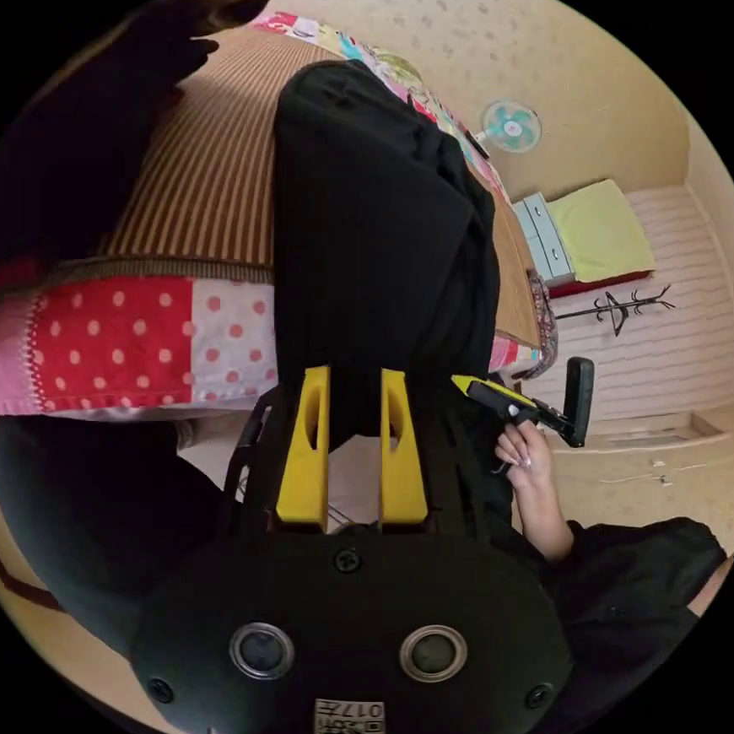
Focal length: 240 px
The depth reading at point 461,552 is 0.045 m.
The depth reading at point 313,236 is 0.146 m.
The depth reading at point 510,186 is 1.523 m.
